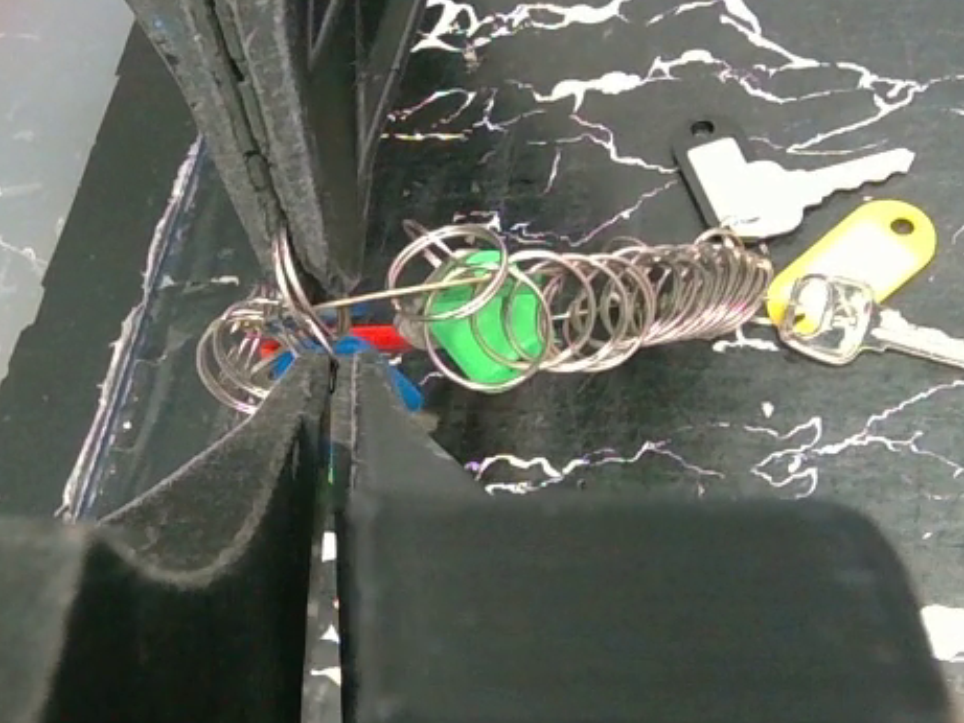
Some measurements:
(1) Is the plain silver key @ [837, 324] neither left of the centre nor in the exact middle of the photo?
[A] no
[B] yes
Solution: B
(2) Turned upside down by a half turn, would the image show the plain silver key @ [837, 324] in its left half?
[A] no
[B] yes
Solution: B
